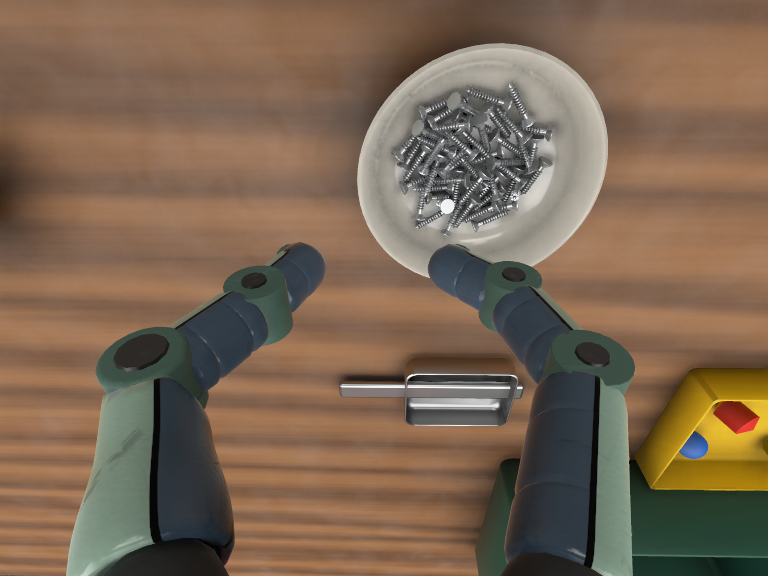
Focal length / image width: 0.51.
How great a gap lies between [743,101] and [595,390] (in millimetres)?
224

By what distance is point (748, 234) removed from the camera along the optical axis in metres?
0.236

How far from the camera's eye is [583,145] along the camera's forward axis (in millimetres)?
182

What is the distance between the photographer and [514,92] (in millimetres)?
179

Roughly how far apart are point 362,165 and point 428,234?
2.41 inches

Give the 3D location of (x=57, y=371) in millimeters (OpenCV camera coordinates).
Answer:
(-253, 65, 315)

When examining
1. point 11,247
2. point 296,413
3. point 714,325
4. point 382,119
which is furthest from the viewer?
point 296,413

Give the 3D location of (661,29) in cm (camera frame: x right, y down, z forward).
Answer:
(12.1, -11.2, 17.7)

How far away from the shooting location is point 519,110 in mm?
184

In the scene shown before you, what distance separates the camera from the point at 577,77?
15.7cm

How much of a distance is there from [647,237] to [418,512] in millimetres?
360

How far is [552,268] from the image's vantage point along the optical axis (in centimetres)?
25.2

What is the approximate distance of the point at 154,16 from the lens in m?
0.177

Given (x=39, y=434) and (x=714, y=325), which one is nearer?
(x=714, y=325)

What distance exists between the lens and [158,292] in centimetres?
26.8

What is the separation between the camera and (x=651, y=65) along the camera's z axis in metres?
0.185

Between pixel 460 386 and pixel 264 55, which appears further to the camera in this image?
pixel 460 386

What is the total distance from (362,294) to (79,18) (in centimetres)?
19.2

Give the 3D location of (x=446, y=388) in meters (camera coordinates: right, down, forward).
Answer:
(0.047, 0.075, 0.305)

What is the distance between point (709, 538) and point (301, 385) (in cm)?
34.0

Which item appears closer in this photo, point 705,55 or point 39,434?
point 705,55

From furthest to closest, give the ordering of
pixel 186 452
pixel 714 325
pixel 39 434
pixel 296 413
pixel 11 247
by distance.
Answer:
pixel 39 434 > pixel 296 413 > pixel 714 325 > pixel 11 247 > pixel 186 452

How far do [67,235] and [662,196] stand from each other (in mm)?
342
